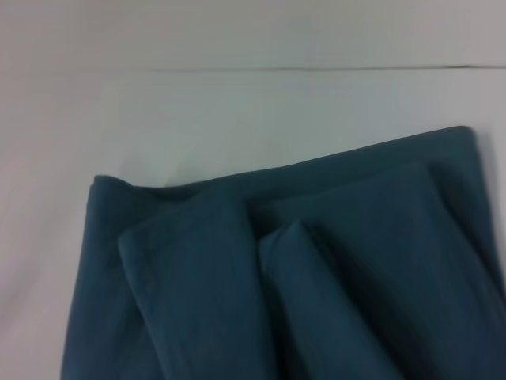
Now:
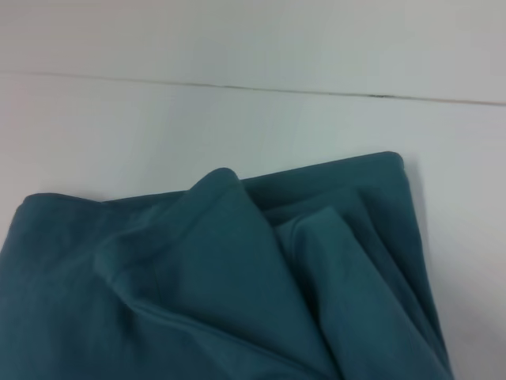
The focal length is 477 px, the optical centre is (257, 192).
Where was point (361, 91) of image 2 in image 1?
[437, 62]
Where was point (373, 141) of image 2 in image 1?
[448, 112]
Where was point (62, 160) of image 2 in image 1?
[171, 149]
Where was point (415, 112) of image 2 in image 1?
[491, 79]
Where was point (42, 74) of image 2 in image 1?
[148, 72]
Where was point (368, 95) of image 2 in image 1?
[444, 65]
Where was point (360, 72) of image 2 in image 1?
[436, 42]
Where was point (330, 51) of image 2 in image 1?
[405, 23]
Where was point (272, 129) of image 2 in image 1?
[350, 107]
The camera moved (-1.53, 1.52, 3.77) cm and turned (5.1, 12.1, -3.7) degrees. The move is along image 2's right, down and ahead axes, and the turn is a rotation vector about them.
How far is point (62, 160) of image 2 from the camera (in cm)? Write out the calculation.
In image 1: (171, 149)
Lens distortion: small
With the camera's turn undone = (171, 149) rotated by (-5.1, -12.1, 3.7) degrees = (64, 181)
Shift in y = 181 - 160 = 21 px
Pixels from centre = 181 - 192 = -11 px
Depth = (focal length * move down - pixels from centre * move ahead) / shift = (477 * 1.52 - (-11) * 3.77) / 21 = (725.04 - (-41.47)) / 21 = 766.51 / 21 = 36.5 cm
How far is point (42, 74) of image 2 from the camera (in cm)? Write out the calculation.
In image 1: (148, 72)
Lens distortion: small
With the camera's turn undone = (148, 72) rotated by (-5.1, -12.1, 3.7) degrees = (46, 99)
Shift in y = 99 - 74 = 25 px
Pixels from centre = 99 - 192 = -93 px
Depth = (focal length * move down - pixels from centre * move ahead) / shift = (477 * 1.52 - (-93) * 3.77) / 25 = (725.04 - (-350.61)) / 25 = 1075.65 / 25 = 43.0 cm
